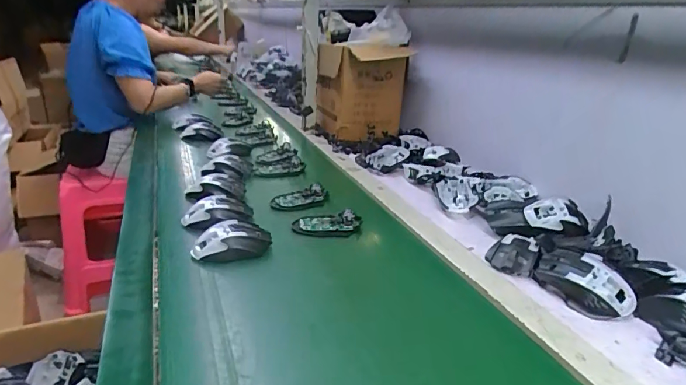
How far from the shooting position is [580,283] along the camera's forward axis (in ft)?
1.87

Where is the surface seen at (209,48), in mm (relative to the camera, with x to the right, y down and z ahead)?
(-619, -667, 2072)

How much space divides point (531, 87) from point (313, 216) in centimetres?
54.0

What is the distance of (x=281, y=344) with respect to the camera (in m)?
0.50

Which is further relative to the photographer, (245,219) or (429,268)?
(245,219)

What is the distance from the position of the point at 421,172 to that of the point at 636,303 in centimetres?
49.8

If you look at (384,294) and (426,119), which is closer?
(384,294)

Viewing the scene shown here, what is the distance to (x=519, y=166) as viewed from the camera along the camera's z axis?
110.3cm

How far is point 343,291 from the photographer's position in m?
0.60

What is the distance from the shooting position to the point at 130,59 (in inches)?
50.23

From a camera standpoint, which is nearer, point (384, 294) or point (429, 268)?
point (384, 294)

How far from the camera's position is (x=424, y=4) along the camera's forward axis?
941 mm

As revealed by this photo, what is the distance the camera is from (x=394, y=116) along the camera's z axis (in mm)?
1270

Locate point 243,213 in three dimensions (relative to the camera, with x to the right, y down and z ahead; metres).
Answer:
(-0.172, 0.036, 0.771)

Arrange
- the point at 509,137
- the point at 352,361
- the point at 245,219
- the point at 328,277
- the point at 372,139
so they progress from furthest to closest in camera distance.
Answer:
the point at 372,139 → the point at 509,137 → the point at 245,219 → the point at 328,277 → the point at 352,361

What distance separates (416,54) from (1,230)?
1.32 metres

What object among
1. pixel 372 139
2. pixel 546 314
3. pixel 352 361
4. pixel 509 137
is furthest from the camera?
pixel 372 139

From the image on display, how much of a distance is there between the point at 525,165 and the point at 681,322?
2.057 feet

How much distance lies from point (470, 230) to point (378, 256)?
0.671 feet

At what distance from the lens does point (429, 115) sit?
50.13 inches

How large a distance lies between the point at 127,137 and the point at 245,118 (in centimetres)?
39.0

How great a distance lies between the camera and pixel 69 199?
4.980 feet

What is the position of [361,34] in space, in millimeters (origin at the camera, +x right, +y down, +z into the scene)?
(53, -452, 1278)
